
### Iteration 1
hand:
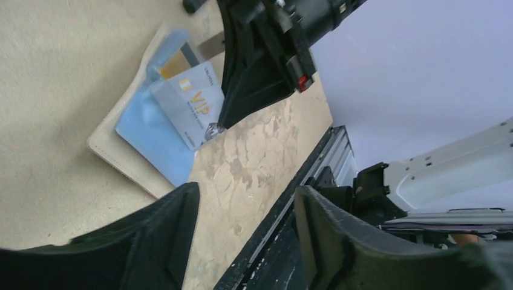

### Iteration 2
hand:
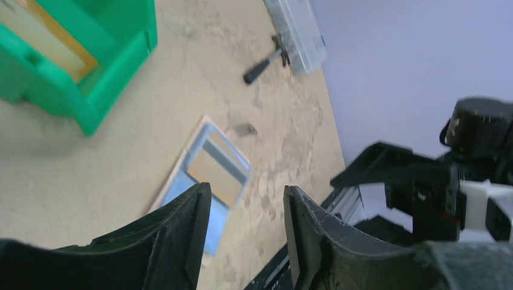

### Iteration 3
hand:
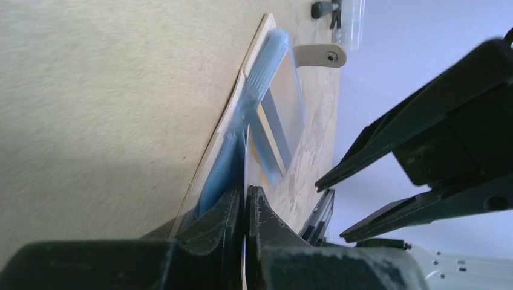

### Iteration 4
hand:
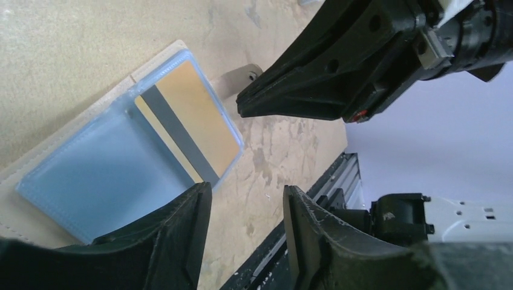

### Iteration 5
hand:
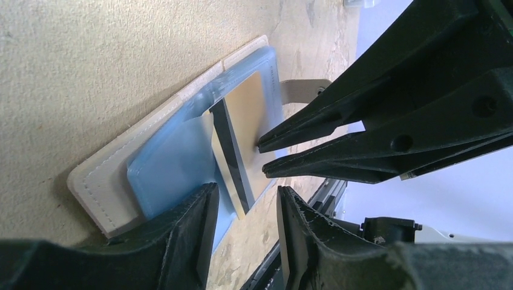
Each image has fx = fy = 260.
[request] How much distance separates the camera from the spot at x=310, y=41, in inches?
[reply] It's 11.6 inches away.
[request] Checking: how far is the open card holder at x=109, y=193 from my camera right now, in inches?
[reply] 3.9 inches from the camera.
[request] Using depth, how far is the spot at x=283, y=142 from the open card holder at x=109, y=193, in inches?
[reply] Roughly 4.0 inches.
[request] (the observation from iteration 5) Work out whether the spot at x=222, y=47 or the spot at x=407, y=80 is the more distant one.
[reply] The spot at x=222, y=47, I'd say.
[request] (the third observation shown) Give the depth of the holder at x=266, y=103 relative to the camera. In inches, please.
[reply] 6.5 inches, roughly.
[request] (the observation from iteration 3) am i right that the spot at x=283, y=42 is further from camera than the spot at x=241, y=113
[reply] yep
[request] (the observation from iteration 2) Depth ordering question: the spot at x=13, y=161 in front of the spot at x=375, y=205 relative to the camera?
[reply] yep
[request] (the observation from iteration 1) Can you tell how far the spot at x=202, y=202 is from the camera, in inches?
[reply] The camera is 11.1 inches from the spot at x=202, y=202.
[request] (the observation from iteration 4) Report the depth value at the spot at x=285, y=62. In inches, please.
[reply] Roughly 7.0 inches.
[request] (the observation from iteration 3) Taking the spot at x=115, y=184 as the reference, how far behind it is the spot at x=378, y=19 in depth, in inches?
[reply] by 22.1 inches
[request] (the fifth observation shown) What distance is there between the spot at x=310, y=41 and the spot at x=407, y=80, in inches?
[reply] The distance is about 7.3 inches.
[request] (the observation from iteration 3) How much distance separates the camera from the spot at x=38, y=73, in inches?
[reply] Its depth is about 2.4 inches.
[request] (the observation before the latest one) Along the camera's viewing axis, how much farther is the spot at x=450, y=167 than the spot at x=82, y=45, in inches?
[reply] by 17.4 inches
